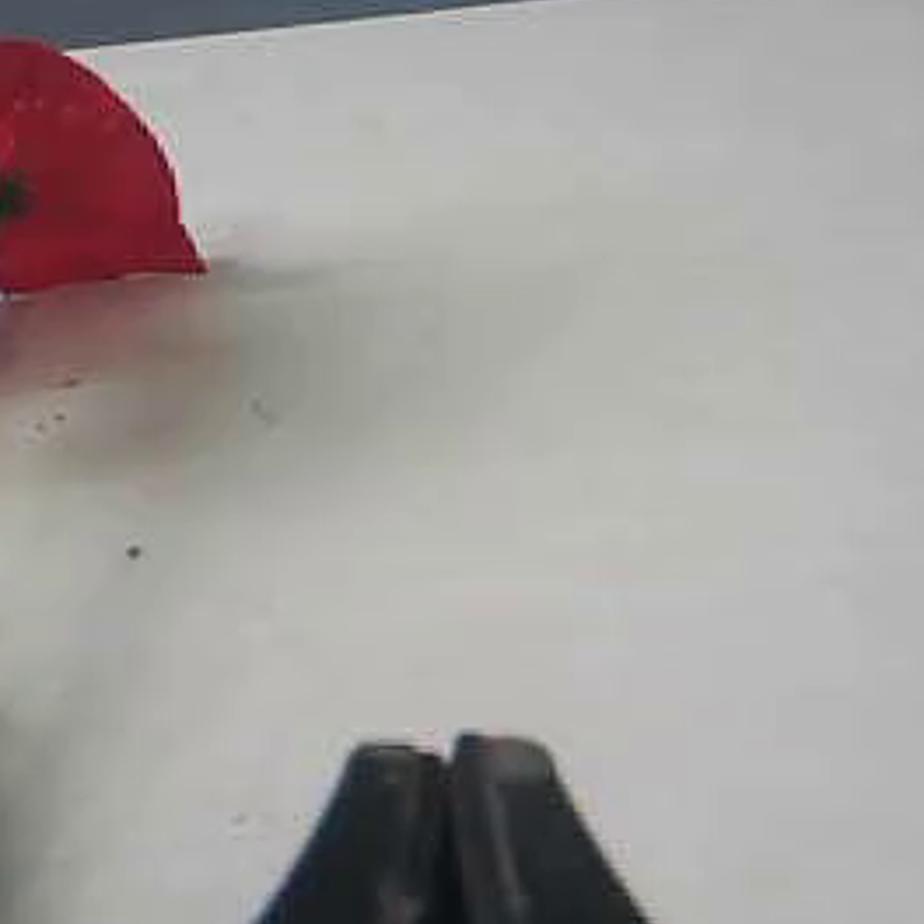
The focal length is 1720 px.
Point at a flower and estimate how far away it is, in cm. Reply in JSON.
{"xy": [85, 211], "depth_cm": 52.8}
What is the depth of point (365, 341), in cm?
52.1
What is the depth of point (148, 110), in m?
0.672
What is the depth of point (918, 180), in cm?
57.1
